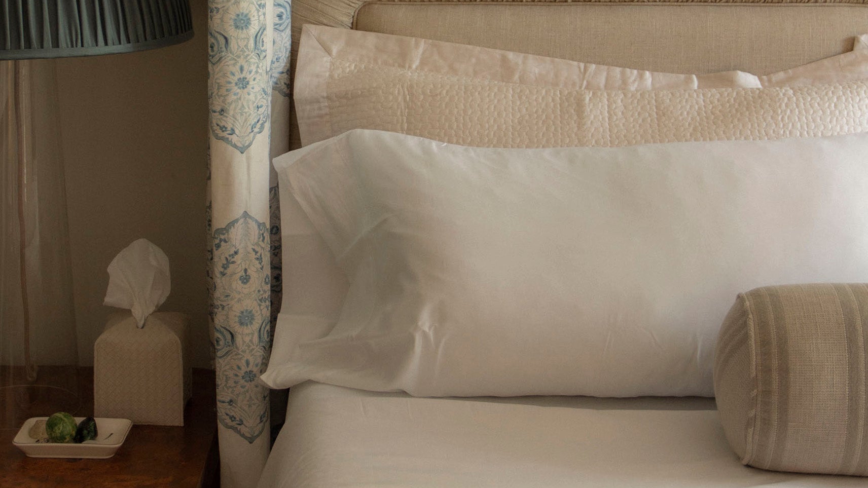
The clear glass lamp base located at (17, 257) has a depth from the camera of 5.9 ft.
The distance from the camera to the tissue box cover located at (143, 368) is 5.9 ft.
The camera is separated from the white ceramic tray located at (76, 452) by 5.6 ft.
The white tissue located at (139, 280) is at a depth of 5.9 ft.
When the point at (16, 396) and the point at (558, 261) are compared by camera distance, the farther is the point at (16, 396).
